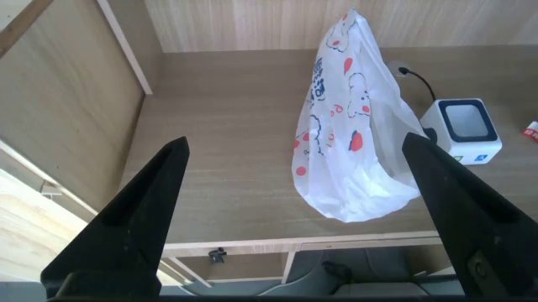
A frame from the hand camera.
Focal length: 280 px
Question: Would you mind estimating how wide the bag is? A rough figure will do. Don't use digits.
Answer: eight inches

